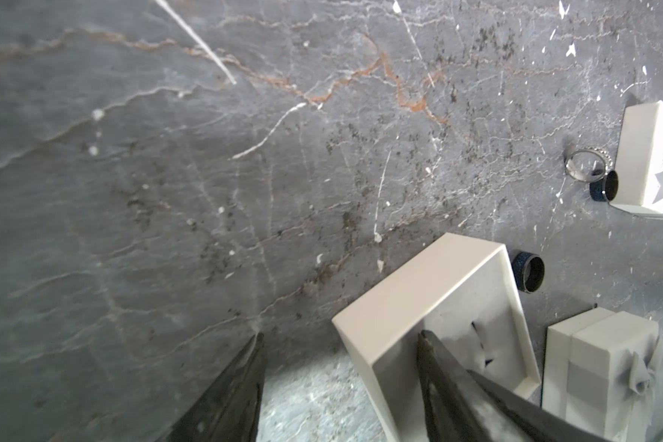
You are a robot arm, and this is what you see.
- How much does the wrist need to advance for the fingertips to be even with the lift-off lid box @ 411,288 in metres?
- roughly 0.015 m
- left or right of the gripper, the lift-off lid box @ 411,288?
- right
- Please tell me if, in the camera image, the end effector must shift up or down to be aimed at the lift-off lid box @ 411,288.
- up
